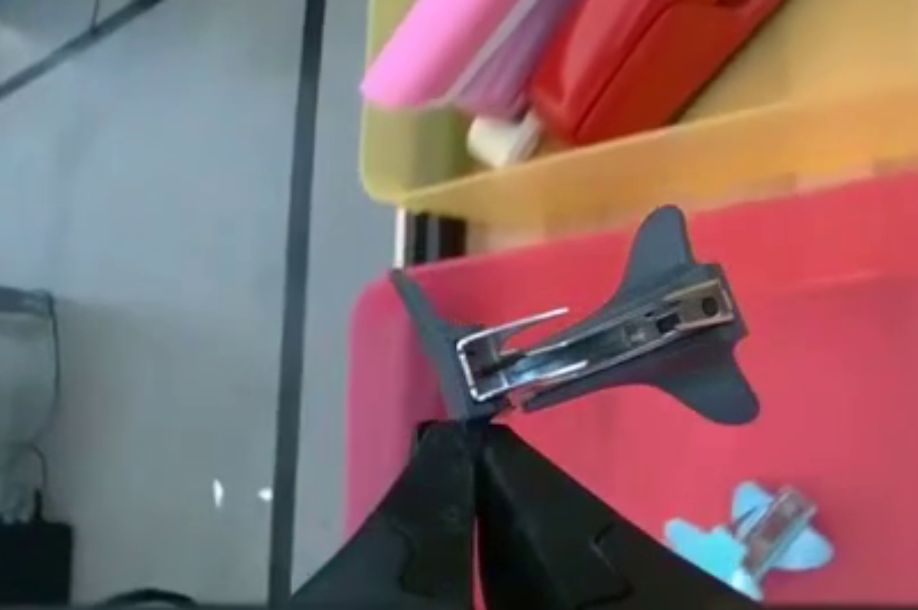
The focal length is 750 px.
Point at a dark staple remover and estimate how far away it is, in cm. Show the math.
Position in the image: (597, 345)
Opposite edges: (438, 379), (737, 307)
Size in pixels = √((737 - 438)² + (379 - 307)²) = 308 px
Real size ≈ 4.7 cm
Distance from the camera = focal length · real size / size in pixels = 750 · 4.7 / 308 = 11.4 cm
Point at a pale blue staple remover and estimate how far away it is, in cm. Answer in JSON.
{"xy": [747, 537], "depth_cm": 21.6}
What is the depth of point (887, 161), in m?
0.227
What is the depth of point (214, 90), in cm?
205.6
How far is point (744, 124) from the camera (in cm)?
19.7
